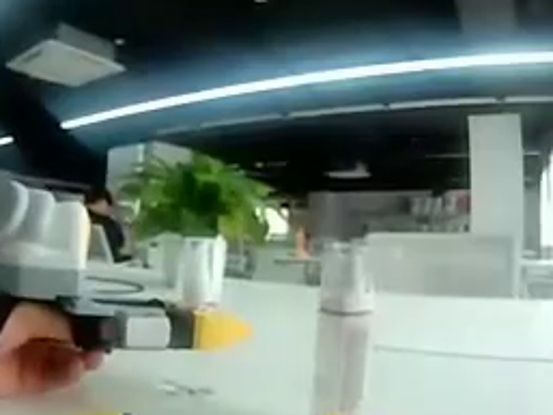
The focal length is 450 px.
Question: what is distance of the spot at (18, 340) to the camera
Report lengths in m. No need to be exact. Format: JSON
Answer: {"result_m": 0.25}

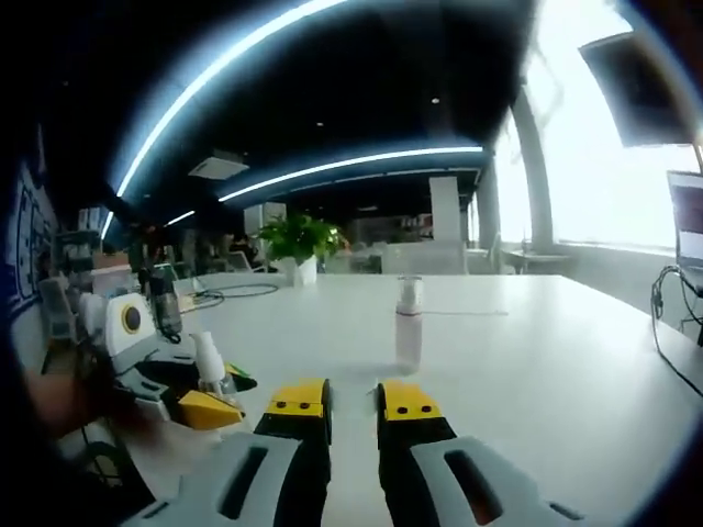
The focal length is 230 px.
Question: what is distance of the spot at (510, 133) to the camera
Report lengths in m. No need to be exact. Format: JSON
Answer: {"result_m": 2.19}

